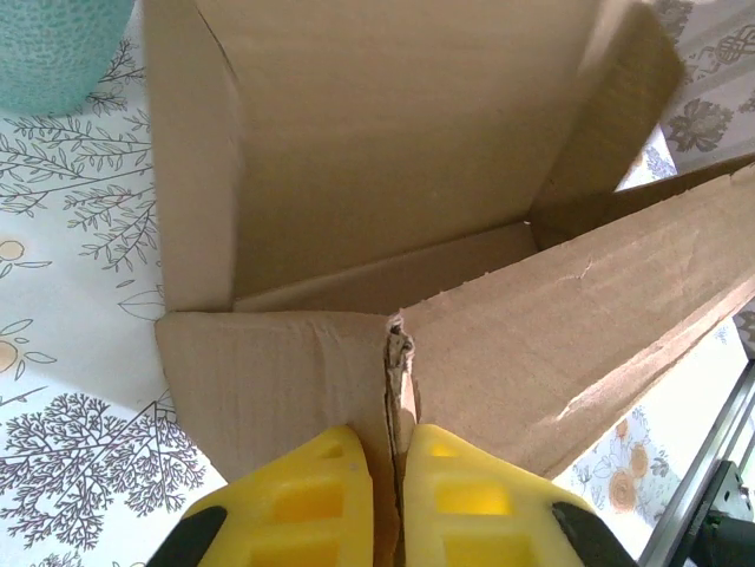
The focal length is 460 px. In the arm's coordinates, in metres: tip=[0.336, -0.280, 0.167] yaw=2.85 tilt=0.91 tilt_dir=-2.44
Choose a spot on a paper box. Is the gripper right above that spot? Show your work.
Paper box: pixel (355, 142)
Where the gripper would land: (205, 433)
Error right in the image ≈ 0.037 m
Error up in the image ≈ 0.127 m
Image right, in the arm's axes = (cos(yaw), sin(yaw)) = (cos(2.85), sin(2.85)) = (-0.958, 0.287)
Image up, in the arm's axes = (-sin(yaw), cos(yaw)) = (-0.287, -0.958)
Move = error right × image right + error up × image up = 0.037 × (-0.958, 0.287) + 0.127 × (-0.287, -0.958) = (-0.072, -0.111) m
Target = tip + move = (0.336, -0.280) + (-0.072, -0.111) = (0.264, -0.391) m
Distance to move = √((-0.072)² + (-0.111)²) = 0.132 m
Lined up (within 0.02 m)? 0.132 ≥ 0.02, so no
